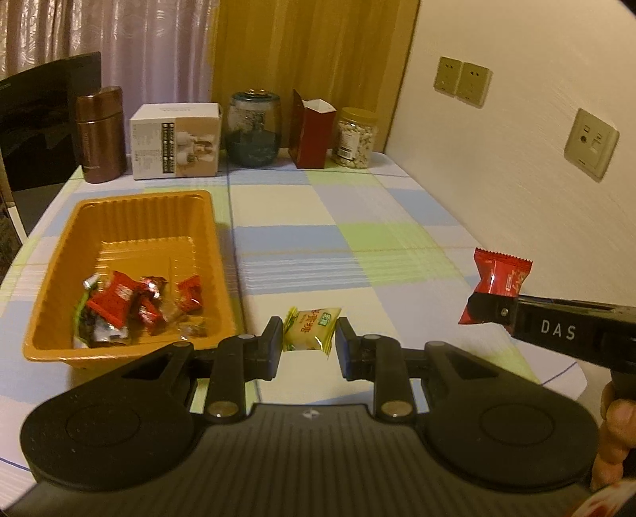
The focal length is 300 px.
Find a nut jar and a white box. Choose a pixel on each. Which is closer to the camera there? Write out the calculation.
Nut jar: pixel (355, 137), depth ≈ 66.2 cm
White box: pixel (177, 141), depth ≈ 51.0 cm
Comparison: 51.0 < 66.2
Closer: white box
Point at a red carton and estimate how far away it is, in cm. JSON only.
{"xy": [314, 133], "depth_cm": 61.1}
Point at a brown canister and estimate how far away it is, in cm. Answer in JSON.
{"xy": [99, 135], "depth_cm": 45.4}
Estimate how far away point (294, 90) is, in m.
0.612
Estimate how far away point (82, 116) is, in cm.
41.4
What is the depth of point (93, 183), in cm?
49.7
